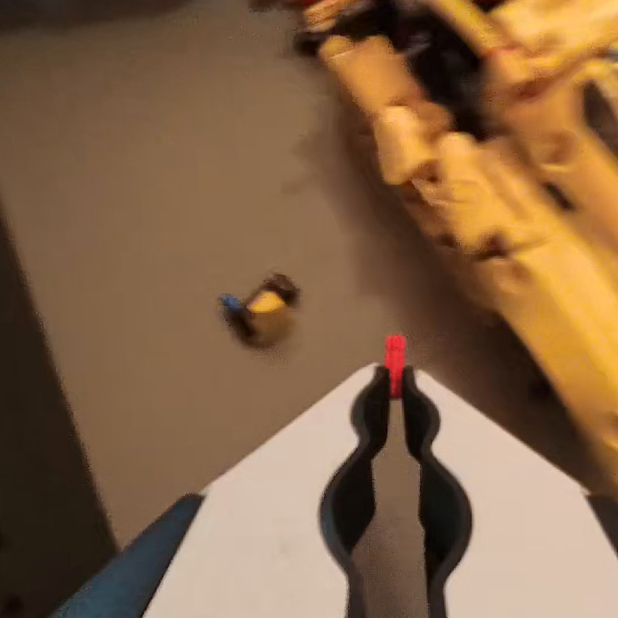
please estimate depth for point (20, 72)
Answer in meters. Roughly 0.300 meters.
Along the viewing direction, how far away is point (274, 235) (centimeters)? Maybe 23.9 centimeters.
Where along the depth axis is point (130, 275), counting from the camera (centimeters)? About 24.9 centimeters from the camera.
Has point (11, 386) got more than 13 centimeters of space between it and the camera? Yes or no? yes
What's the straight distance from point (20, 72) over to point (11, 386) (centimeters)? Looks like 13.9 centimeters.
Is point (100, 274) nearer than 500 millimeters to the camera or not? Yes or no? yes
